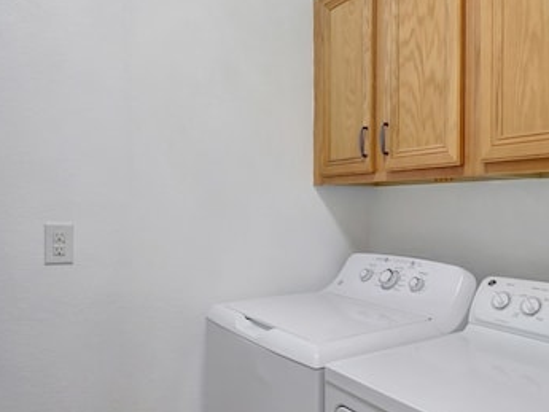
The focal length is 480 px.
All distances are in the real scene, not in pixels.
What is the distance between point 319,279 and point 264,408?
733 millimetres

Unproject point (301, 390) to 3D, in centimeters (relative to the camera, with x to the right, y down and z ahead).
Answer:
(7, 45, 118)

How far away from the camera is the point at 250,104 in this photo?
1.83 metres

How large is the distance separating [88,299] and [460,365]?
115 cm

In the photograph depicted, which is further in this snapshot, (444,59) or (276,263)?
(276,263)

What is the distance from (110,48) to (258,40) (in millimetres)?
544

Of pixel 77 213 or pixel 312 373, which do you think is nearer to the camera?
pixel 312 373

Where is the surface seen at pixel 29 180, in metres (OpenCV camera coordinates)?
(-0.74, -0.08, 1.52)

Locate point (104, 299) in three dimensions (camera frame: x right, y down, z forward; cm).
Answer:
(-55, 31, 162)

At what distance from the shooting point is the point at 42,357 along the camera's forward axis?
5.07 feet

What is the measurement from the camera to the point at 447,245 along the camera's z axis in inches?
70.2

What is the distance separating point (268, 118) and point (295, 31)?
0.38 meters

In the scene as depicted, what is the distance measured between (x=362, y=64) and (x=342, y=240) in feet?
2.50

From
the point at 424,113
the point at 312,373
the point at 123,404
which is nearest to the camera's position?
the point at 312,373

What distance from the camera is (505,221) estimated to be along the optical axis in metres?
1.58

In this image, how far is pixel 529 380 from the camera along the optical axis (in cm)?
99

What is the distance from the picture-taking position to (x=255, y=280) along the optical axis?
1860mm

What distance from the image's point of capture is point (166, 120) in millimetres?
1695

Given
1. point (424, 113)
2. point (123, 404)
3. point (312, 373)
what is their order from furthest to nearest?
point (123, 404) > point (424, 113) > point (312, 373)

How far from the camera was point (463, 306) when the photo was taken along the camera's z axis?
1446 millimetres

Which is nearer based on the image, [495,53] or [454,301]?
[495,53]

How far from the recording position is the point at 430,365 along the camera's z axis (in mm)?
1104

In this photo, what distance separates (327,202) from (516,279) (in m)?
0.83
